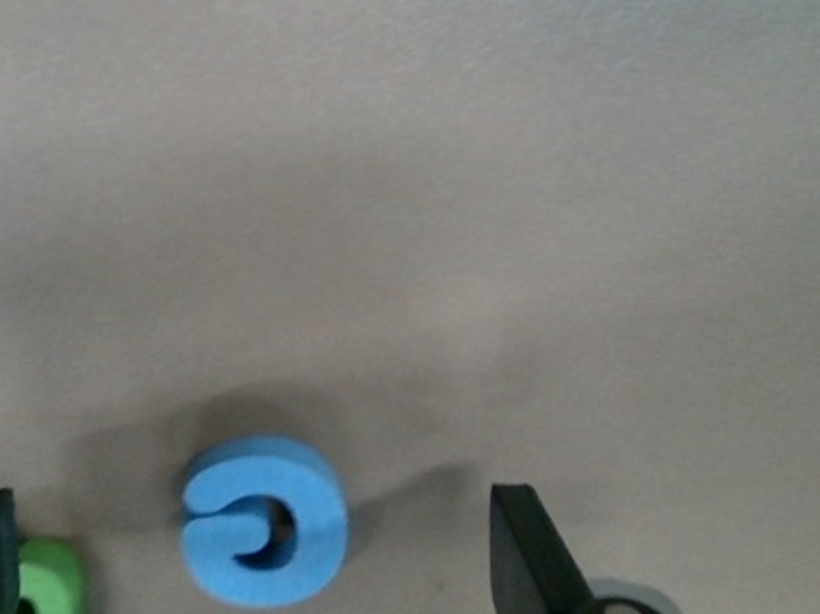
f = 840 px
Tell me how far the end effector's fingertips are from the blue G-shaped letter.
Answer: 4 millimeters
